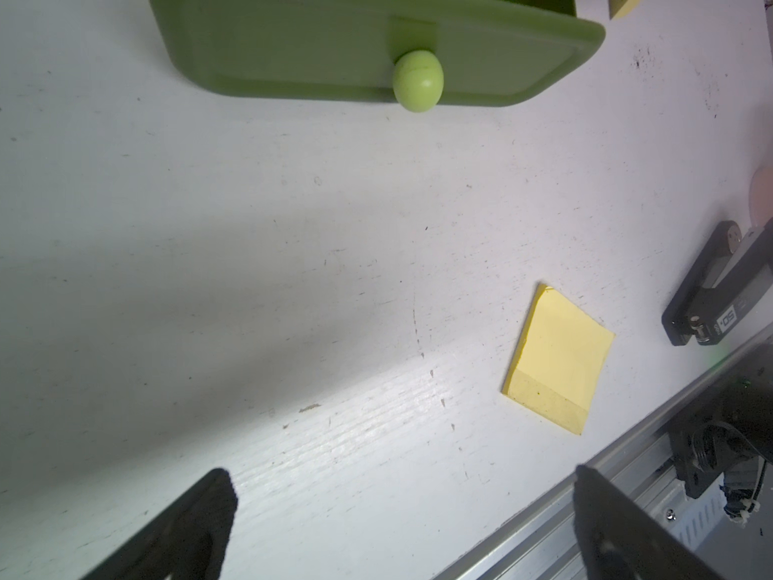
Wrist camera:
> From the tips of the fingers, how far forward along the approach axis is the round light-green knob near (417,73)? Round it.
About 0.11 m along the axis.
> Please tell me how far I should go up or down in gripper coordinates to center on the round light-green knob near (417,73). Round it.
It's 0.10 m up.
